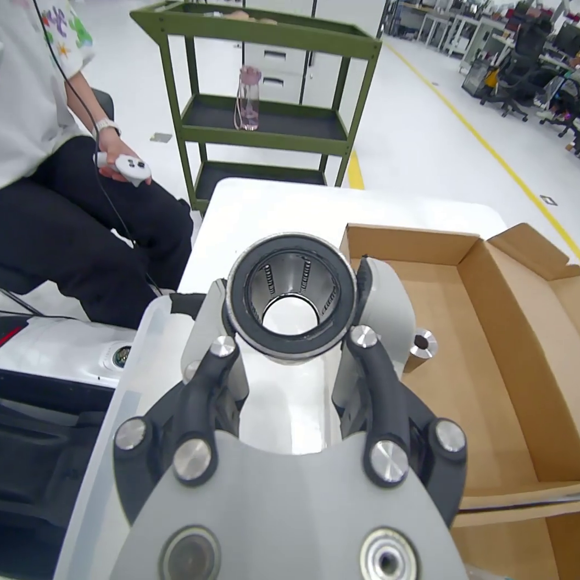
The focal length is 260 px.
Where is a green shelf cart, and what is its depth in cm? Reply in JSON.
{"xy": [293, 127], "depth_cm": 107.3}
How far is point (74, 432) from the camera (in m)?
0.500
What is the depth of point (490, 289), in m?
0.358
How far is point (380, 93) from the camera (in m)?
2.631
